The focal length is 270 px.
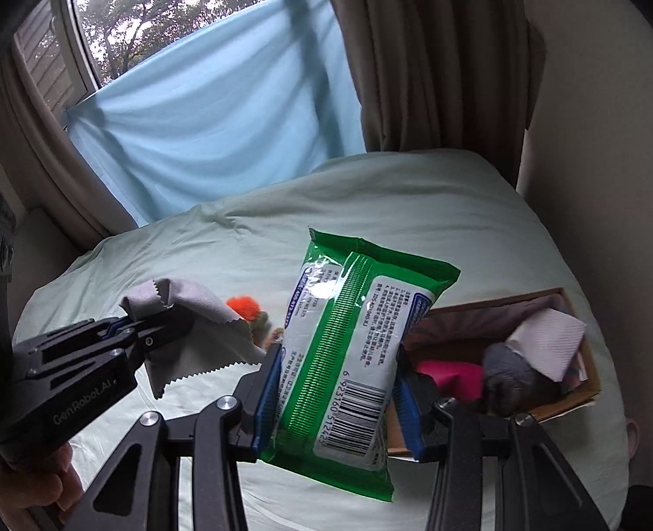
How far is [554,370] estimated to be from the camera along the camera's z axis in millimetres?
205

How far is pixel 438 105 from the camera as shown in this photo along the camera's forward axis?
0.607 meters

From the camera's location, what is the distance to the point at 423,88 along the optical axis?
1.827ft

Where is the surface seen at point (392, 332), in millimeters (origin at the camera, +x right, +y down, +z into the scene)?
(26, 27, 104)

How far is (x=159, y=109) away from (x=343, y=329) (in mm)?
1002

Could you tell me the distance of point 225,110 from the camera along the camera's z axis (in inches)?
28.76

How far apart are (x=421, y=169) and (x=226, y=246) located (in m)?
0.482

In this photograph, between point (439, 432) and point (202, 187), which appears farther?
point (202, 187)

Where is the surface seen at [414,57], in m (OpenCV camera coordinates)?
(0.210, -0.521, 0.498)

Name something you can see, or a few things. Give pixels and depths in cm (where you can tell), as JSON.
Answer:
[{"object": "green wipes pack", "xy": [355, 343], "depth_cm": 10.3}, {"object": "brown curtain", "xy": [444, 70], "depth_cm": 52.9}, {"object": "cardboard box", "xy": [593, 378]}]

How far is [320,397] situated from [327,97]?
849mm

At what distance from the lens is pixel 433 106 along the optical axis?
23.41 inches

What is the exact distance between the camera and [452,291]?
387 millimetres

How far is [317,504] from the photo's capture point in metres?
0.240

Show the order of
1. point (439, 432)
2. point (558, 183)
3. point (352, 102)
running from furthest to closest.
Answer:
1. point (352, 102)
2. point (558, 183)
3. point (439, 432)

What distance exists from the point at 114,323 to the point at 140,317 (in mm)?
31

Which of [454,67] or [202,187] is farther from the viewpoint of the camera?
[202,187]

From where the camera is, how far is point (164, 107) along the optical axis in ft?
2.256
